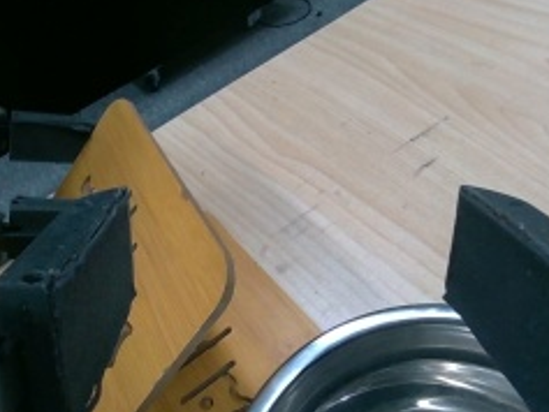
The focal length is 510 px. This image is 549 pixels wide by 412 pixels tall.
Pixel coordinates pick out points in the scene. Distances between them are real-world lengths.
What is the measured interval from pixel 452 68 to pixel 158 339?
0.876ft

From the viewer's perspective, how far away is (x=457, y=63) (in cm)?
33.9

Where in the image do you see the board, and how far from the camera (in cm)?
(158,246), 18.3 cm

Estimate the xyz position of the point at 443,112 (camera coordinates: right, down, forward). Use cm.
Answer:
(10.3, -5.8, 31.1)

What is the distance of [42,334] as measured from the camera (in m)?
0.066

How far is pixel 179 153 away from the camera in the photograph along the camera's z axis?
344 mm

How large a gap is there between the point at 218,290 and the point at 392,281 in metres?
0.110

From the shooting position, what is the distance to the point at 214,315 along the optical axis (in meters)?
0.159

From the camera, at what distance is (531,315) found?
80mm

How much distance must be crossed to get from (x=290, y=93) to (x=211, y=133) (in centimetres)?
6.3

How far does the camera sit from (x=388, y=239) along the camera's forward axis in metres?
0.258

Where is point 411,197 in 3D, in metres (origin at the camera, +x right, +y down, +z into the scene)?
(0.073, -0.005, 0.273)

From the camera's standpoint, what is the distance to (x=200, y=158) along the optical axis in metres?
0.335

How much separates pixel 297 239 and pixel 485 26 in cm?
21.8

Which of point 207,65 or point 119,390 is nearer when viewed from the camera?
point 119,390

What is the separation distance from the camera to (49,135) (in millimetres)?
244

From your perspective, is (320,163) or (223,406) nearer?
(223,406)

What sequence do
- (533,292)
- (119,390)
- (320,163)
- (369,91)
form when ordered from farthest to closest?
1. (369,91)
2. (320,163)
3. (119,390)
4. (533,292)
